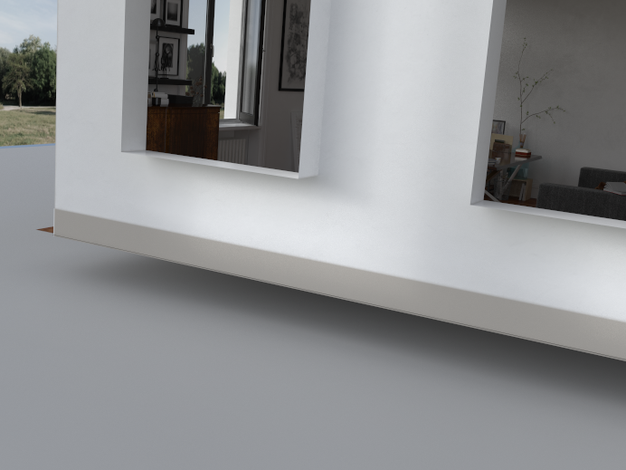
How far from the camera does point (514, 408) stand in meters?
5.19

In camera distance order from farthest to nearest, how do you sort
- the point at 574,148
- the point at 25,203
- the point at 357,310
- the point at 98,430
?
the point at 574,148
the point at 25,203
the point at 357,310
the point at 98,430

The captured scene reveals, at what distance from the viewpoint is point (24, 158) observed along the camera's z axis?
14.9 m

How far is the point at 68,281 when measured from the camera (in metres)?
7.34

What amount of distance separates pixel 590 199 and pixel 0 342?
229 inches

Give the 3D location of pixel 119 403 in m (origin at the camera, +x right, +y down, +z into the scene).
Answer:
(-1.16, 1.01, 4.88)

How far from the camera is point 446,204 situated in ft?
18.1

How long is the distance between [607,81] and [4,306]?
869cm

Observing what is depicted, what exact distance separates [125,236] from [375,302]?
93.8 inches

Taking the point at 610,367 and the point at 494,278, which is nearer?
the point at 494,278

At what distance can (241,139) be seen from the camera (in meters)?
10.0

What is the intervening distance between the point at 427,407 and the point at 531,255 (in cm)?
122

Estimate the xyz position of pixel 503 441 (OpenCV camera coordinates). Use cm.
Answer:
(112, 122, 470)

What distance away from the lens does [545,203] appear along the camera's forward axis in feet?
27.9

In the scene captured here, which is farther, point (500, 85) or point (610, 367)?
point (500, 85)

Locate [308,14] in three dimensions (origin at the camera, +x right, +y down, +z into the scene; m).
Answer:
(-0.05, -2.94, 10.70)

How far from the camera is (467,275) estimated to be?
5.54 metres

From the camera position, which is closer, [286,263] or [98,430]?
[98,430]

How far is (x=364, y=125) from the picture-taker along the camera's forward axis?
5744mm

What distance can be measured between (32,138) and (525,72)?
7.17m

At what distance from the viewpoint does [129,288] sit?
286 inches

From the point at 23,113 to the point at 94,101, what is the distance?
467cm

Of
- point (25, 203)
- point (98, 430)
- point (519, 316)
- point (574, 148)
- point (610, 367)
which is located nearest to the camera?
point (98, 430)
